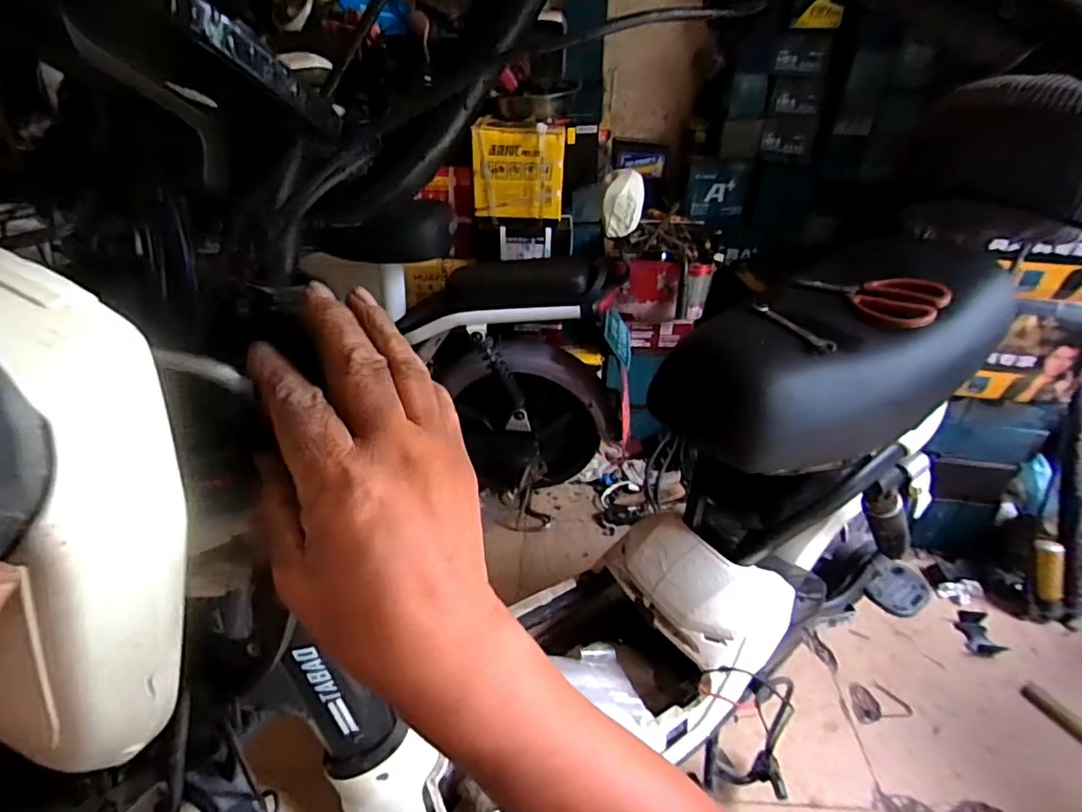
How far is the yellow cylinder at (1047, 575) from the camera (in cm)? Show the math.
Opposite edges: (1049, 539), (1049, 603)
True size parallel to the image plane ~ 14.3 cm
Apparent size = 603 - 539 = 64 px
Focal length ~ 570 px
Depth = focal length * true size / apparent size = 570 * 14.3 / 64 = 127.4 cm
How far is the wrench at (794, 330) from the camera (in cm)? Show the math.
Opposite edges: (750, 305), (833, 351)
True size parallel to the image plane ~ 10.1 cm
Apparent size = sqrt((833 - 750)**2 + (351 - 305)**2) = 95 px
Depth = focal length * true size / apparent size = 570 * 10.1 / 95 = 60.6 cm
